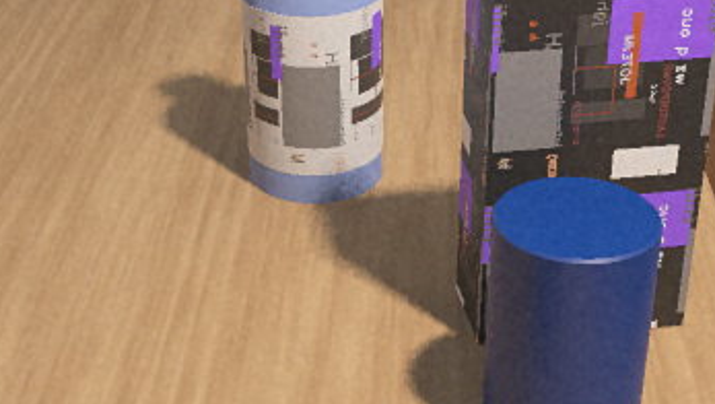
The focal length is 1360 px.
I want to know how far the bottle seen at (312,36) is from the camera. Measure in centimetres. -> 59.0 cm.
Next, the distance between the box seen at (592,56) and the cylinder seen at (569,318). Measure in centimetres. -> 9.8 cm.
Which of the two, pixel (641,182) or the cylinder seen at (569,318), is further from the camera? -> Pixel (641,182).
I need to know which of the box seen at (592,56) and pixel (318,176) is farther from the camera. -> Pixel (318,176).
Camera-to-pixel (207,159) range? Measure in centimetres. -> 67.1 cm.
